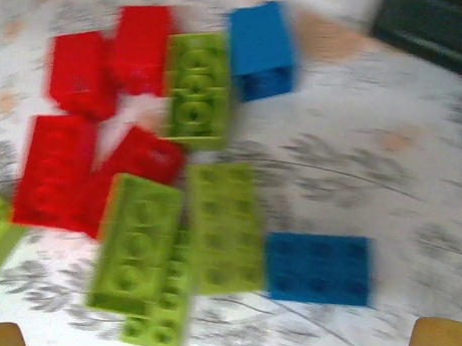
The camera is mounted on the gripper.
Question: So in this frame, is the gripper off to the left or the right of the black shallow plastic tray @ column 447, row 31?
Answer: left

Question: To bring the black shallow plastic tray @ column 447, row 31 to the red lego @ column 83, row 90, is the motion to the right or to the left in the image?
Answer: left

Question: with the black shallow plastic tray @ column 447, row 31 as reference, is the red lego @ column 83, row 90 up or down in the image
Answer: down

